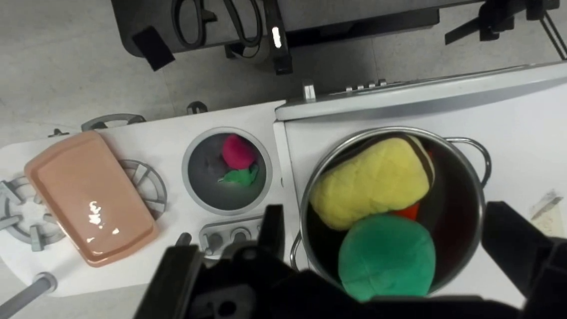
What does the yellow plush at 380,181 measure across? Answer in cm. 4.1
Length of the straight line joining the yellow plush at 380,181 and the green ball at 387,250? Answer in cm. 4.2
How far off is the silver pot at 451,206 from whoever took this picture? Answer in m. 0.266
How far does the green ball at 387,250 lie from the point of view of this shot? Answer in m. 0.218
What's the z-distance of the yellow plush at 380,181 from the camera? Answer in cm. 22.7
